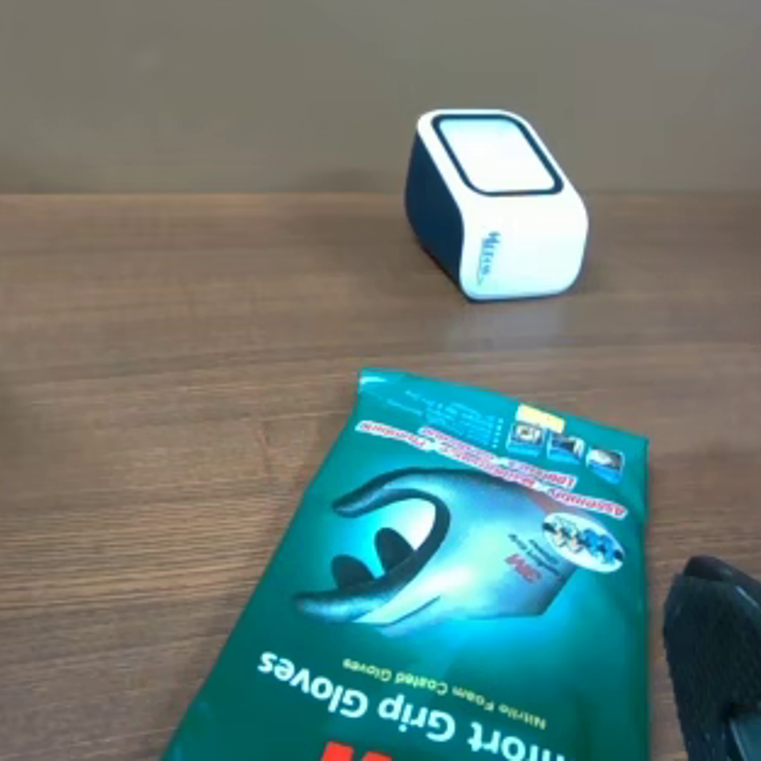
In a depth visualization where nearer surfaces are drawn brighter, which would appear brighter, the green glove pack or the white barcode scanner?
the green glove pack
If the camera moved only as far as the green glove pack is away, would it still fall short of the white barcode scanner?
yes
